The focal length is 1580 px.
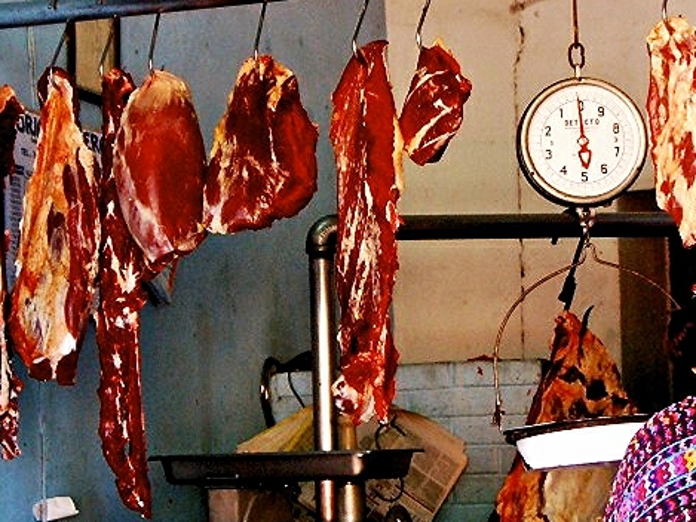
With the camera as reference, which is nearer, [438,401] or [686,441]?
[686,441]

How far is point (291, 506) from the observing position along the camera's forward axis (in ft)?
16.7

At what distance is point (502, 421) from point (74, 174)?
218cm

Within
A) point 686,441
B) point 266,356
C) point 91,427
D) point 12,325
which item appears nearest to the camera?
point 686,441

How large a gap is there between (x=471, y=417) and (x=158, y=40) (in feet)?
5.88

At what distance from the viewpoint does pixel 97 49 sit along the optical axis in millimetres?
5097

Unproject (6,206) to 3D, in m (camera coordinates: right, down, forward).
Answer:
(-0.96, -0.15, 4.39)

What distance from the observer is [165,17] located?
558 centimetres

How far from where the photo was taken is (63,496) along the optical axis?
4.84 metres

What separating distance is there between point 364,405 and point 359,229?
1.53 feet

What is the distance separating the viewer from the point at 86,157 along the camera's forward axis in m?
4.24

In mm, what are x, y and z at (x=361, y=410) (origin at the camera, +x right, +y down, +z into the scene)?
(35, 392, 4158)

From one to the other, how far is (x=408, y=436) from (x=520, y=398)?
42 centimetres

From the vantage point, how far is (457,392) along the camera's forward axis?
589 centimetres

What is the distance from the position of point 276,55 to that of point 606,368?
196cm

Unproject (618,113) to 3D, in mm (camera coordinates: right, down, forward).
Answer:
(729, -399, 4340)

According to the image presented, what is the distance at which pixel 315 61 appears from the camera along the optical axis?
21.7 ft

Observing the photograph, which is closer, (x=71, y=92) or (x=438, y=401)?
(x=71, y=92)

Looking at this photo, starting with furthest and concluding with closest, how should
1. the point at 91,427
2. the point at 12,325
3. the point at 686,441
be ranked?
the point at 91,427 → the point at 12,325 → the point at 686,441

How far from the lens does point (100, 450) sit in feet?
16.8

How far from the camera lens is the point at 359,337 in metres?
4.18

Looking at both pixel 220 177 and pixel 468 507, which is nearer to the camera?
pixel 220 177

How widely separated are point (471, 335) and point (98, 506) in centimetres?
234
